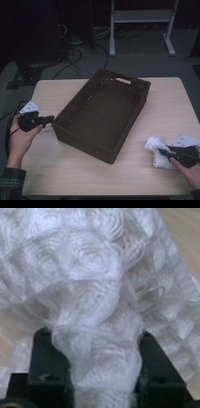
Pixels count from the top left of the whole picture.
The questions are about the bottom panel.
* **farthest of point (40, 238) and point (195, 360):** point (195, 360)
* **viewer distance to the white cloth at (77, 252):** 3.3 inches
* **sensor-to-point (122, 395) distance:** 3.1 inches
* **more distant of point (199, 255) / point (104, 333):** point (199, 255)
* **sensor-to-point (64, 357) distance:** 3.3 inches
* **point (94, 393) depth estimate:** 3.1 inches
